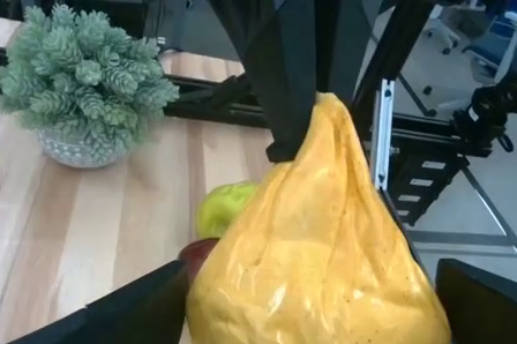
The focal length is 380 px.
measured fingertip distance to the fruit located at (316, 293) (cm): 2.9
